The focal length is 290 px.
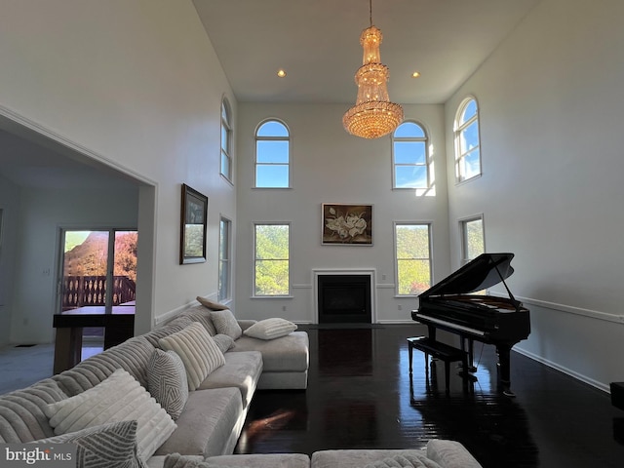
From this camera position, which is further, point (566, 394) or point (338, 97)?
point (338, 97)

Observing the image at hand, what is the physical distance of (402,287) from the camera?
7.03 meters

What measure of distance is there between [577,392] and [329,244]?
4.78 m

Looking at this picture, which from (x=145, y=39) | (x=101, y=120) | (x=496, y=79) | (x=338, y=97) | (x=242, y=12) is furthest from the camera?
(x=338, y=97)

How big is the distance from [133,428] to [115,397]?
592mm

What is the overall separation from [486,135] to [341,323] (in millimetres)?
4938

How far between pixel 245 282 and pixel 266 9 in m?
5.21

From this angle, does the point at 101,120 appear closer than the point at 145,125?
Yes

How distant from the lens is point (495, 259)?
356 cm

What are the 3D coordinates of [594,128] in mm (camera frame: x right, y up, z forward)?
(3345, 1254, 3463)

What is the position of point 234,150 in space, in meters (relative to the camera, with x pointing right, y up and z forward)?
(-1.79, 1.93, 6.75)

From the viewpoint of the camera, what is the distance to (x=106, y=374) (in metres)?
1.75

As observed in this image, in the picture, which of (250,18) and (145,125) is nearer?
(145,125)

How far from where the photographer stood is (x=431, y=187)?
721 centimetres

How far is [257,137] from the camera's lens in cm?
718

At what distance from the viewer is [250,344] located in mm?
3523

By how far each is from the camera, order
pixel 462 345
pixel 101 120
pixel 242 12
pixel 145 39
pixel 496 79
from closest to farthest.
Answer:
pixel 101 120
pixel 145 39
pixel 462 345
pixel 242 12
pixel 496 79

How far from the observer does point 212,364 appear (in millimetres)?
2613

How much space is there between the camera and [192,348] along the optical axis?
8.14 feet

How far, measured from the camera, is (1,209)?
15.4ft

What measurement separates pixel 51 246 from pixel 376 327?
635 cm

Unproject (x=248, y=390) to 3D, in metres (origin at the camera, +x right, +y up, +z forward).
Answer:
(-0.56, -1.36, 2.54)

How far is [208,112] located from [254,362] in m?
4.03
